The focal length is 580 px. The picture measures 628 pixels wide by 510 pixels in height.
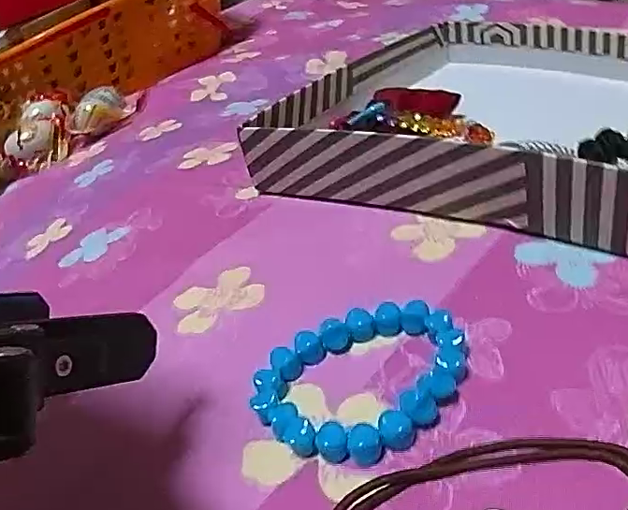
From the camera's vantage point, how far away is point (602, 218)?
0.621ft

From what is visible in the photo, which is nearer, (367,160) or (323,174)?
(367,160)

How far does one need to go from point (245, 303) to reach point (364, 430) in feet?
0.294

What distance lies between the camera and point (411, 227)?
0.786 feet

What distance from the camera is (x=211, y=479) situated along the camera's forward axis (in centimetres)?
15.5

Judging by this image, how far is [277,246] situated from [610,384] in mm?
151

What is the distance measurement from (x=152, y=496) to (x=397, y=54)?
32.0 centimetres

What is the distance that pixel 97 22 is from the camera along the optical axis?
56.1 cm

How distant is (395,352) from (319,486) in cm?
5.3

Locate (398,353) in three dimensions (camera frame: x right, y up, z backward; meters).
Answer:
(0.026, -0.031, -0.178)

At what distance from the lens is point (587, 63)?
363 millimetres

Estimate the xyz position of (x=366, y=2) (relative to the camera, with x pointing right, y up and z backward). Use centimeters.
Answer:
(5.6, 37.9, -80.1)

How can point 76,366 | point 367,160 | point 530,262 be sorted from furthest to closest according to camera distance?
point 367,160, point 530,262, point 76,366

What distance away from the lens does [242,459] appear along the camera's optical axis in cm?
15.8

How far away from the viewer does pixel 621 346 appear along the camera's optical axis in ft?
0.517

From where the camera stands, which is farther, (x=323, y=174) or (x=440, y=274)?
(x=323, y=174)

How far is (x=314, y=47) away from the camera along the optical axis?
591 millimetres

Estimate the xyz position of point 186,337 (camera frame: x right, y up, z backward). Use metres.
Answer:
(-0.048, -0.029, -0.215)

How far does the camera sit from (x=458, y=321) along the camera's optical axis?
0.184 meters

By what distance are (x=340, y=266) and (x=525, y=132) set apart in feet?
0.469

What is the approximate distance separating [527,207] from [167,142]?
0.298 metres

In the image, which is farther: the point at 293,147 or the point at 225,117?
the point at 225,117

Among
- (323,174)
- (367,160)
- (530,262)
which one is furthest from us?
(323,174)
